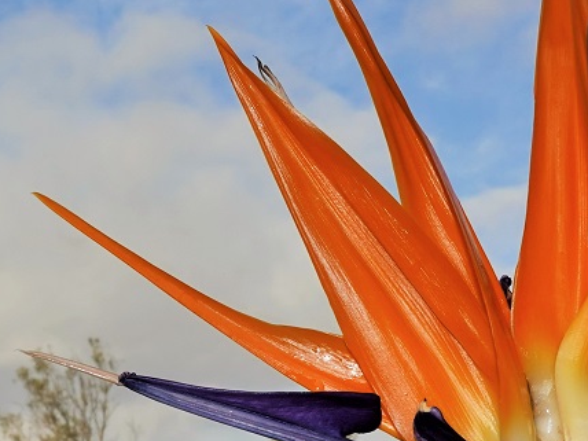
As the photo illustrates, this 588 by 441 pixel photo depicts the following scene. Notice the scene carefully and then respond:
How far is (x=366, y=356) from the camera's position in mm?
747

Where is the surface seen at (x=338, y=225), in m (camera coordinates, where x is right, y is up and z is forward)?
(0.03, 0.00, 0.75)

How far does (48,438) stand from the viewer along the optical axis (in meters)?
28.1

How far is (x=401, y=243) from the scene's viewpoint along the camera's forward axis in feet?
2.48

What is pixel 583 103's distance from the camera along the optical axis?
0.72 m

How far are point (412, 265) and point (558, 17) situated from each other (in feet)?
0.57

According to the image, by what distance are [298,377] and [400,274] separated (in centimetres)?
13

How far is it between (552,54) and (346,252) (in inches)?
6.8

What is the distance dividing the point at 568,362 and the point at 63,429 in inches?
1119

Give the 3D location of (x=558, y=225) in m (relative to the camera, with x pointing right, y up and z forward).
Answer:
(0.16, 0.00, 0.71)

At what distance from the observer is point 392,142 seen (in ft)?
2.64

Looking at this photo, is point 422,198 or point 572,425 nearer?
point 572,425

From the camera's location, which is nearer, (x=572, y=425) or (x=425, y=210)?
(x=572, y=425)

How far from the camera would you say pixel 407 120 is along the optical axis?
0.79 metres

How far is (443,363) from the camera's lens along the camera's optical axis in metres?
0.74

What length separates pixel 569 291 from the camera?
0.71 metres

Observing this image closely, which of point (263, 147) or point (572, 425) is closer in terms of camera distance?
point (572, 425)

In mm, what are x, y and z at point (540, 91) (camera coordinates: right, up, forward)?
(149, 78, 729)

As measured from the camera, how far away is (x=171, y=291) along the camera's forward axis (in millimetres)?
808

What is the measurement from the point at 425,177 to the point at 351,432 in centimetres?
19
